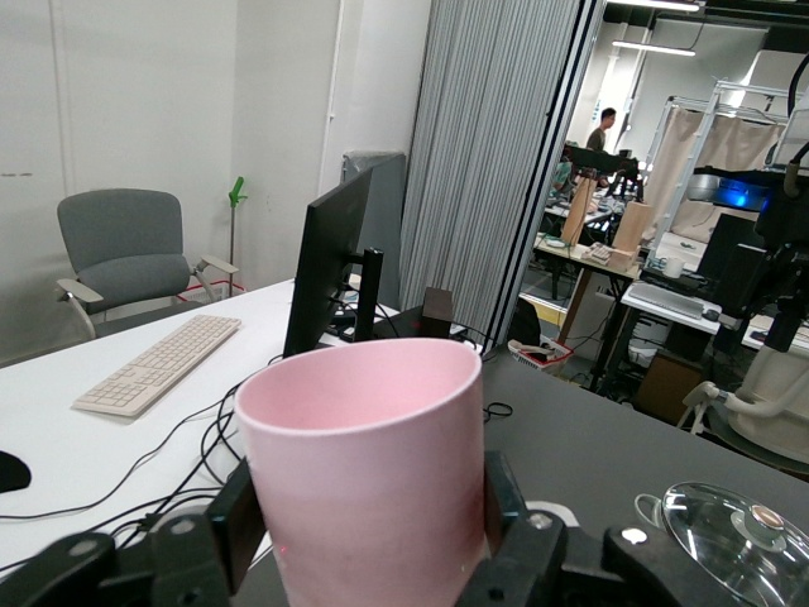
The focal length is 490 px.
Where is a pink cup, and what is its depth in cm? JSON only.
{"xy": [363, 433], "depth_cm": 10.9}
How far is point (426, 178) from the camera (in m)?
2.643
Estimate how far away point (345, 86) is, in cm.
214.8
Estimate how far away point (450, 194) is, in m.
2.591
